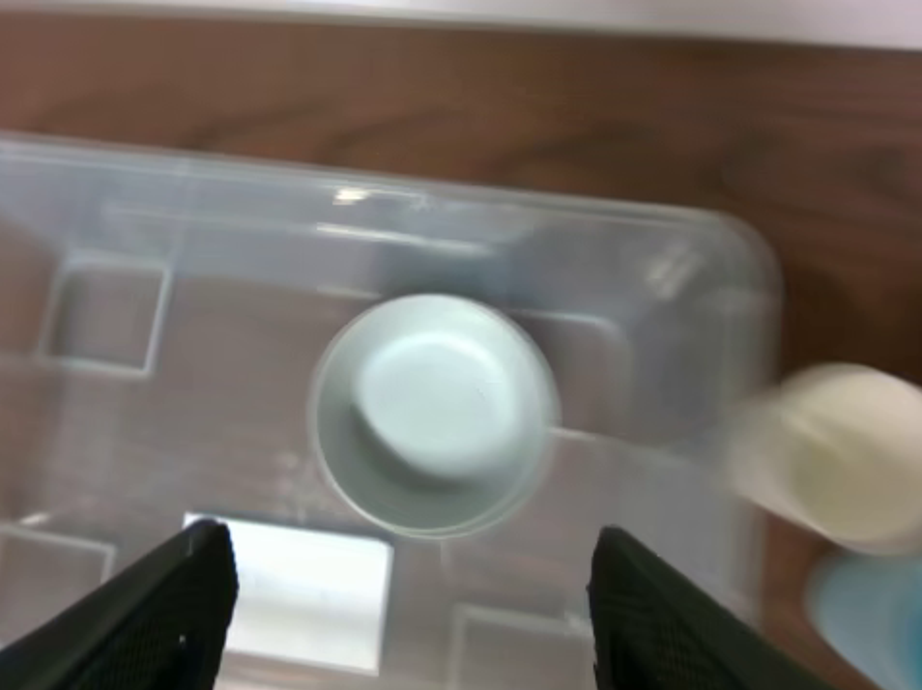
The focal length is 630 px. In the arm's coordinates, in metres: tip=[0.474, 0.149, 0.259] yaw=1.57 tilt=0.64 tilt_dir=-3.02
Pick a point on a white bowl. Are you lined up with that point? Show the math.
White bowl: pixel (433, 412)
Spot straight below the gripper: (446, 502)
Offset right in the image ≈ -0.007 m
Offset up in the image ≈ 0.050 m
Image right, in the arm's axes = (cos(yaw), sin(yaw)) = (cos(1.57), sin(1.57)) = (0.001, 1.000)
Image up, in the arm's axes = (-sin(yaw), cos(yaw)) = (-1.000, 0.001)
Move = offset right × image right + offset up × image up = -0.007 × (0.001, 1.000) + 0.050 × (-1.000, 0.001) = (-0.050, -0.007) m
Target = tip + move = (0.474, 0.149) + (-0.050, -0.007) = (0.424, 0.142) m
Distance to move = √((-0.050)² + (-0.007)²) = 0.050 m
Lined up (within 0.02 m)? 0.050 ≥ 0.02, so no
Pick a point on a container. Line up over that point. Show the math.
Container: pixel (64, 408)
Spot straight below the gripper: (446, 502)
Offset right in the image ≈ -0.233 m
Offset up in the image ≈ 0.053 m
Image right, in the arm's axes = (cos(yaw), sin(yaw)) = (cos(1.57), sin(1.57)) = (0.001, 1.000)
Image up, in the arm's axes = (-sin(yaw), cos(yaw)) = (-1.000, 0.001)
Move = offset right × image right + offset up × image up = -0.233 × (0.001, 1.000) + 0.053 × (-1.000, 0.001) = (-0.053, -0.233) m
Target = tip + move = (0.474, 0.149) + (-0.053, -0.233) = (0.421, -0.084) m
Distance to move = √((-0.053)² + (-0.233)²) = 0.239 m
Lined up before moving (within 0.02 m)? 0.239 ≥ 0.02, so no
